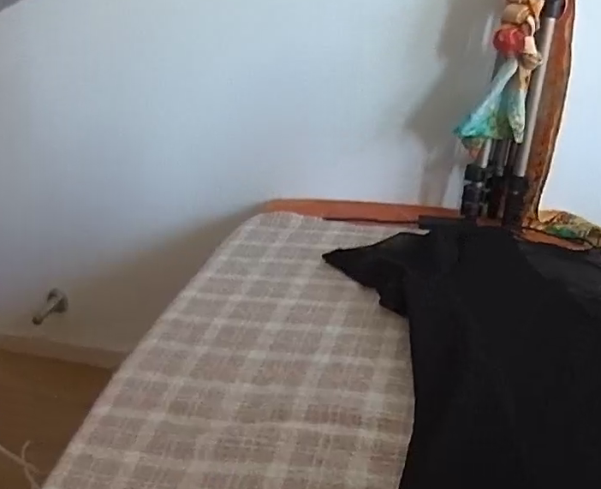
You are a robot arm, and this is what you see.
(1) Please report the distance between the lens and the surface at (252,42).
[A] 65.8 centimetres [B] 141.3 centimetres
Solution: [A] 65.8 centimetres
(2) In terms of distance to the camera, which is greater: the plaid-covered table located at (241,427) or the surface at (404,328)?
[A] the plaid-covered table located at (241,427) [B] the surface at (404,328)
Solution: [B] the surface at (404,328)
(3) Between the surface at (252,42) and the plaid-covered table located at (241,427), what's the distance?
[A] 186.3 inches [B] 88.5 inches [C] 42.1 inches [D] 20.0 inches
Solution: [D] 20.0 inches
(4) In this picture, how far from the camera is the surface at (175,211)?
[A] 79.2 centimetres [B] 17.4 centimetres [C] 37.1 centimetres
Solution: [A] 79.2 centimetres
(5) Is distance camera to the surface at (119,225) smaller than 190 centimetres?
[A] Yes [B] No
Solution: [A] Yes
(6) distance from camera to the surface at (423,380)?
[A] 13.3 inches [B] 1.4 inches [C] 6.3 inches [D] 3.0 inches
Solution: [A] 13.3 inches
